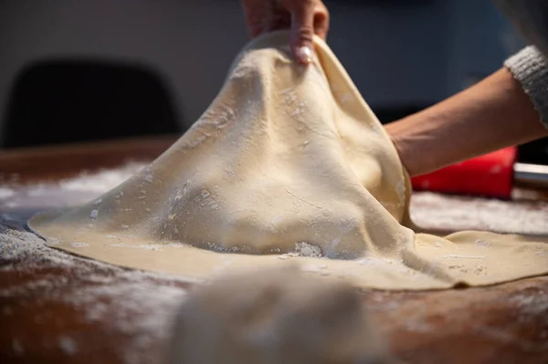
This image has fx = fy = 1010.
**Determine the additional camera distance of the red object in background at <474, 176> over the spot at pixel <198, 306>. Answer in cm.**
52.4 cm

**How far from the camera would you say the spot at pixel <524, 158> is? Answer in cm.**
131.4 cm

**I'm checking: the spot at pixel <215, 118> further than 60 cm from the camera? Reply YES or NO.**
YES

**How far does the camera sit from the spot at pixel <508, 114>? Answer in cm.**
102.3 cm

